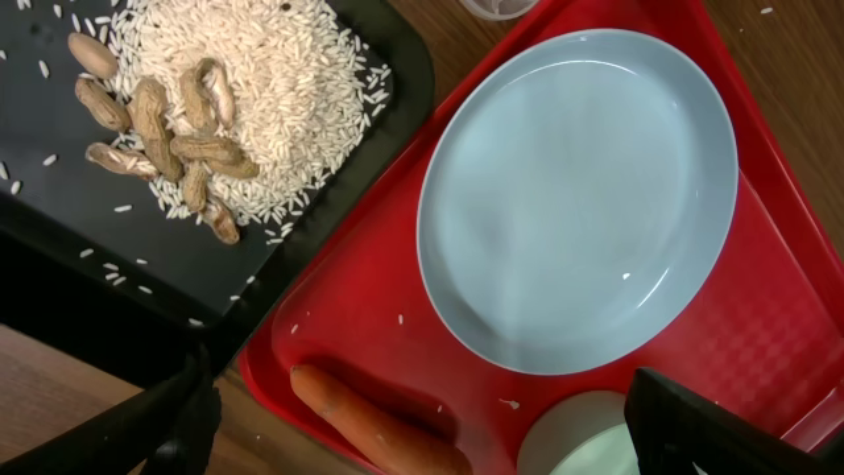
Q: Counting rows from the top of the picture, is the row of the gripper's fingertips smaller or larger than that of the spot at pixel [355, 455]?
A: The row number is smaller for the gripper's fingertips.
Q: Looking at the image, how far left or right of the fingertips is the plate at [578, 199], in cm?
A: Maybe 8.8 cm right.
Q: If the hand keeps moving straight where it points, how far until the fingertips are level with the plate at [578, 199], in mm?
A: 157 mm in the pointing direction.
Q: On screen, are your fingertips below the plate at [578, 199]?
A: Yes.
